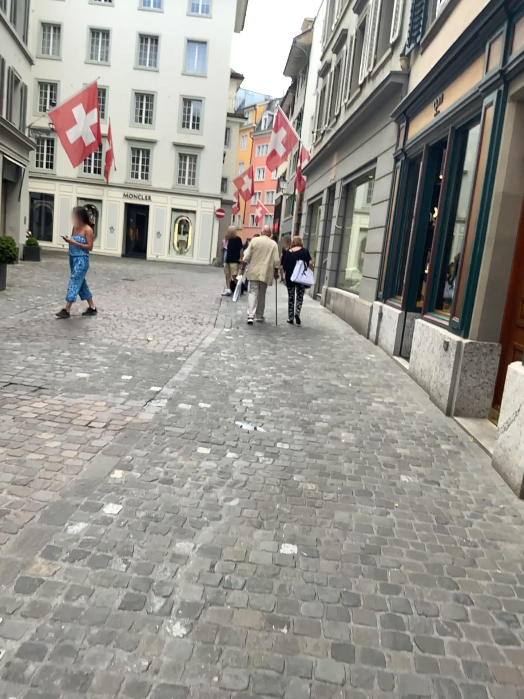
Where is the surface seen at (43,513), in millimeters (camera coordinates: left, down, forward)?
(1030, 812, 2768)

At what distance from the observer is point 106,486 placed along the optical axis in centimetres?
312

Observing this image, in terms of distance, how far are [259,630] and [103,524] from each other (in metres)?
0.97

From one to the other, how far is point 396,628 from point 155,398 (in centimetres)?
300

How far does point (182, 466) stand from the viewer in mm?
3525

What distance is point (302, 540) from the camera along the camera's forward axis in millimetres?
2793

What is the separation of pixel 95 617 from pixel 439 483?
7.57 feet

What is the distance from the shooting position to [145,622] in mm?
2098

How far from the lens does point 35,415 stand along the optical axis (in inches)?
161

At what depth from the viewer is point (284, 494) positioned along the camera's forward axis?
10.8 ft

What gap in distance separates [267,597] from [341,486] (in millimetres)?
1256

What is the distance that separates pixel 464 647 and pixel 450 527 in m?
0.99

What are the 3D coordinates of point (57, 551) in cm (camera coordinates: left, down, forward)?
(86, 88, 246)

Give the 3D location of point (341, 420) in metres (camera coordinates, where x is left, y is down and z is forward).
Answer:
(-0.66, 0.64, 4.78)

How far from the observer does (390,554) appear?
2734 millimetres

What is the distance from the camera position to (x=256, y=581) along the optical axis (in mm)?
2414

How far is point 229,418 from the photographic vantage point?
180 inches
